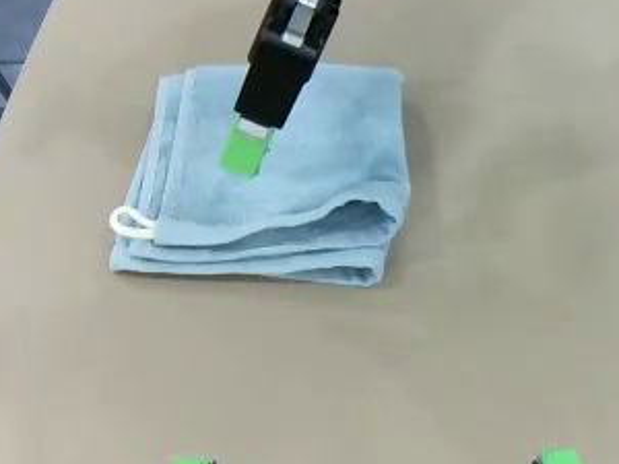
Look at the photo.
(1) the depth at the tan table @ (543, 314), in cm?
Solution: 44.6 cm
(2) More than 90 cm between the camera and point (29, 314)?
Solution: nope
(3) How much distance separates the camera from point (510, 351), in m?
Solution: 0.431 m
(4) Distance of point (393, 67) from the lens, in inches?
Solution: 22.9 in
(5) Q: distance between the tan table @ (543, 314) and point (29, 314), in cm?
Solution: 32.3 cm
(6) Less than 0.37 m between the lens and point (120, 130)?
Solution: nope
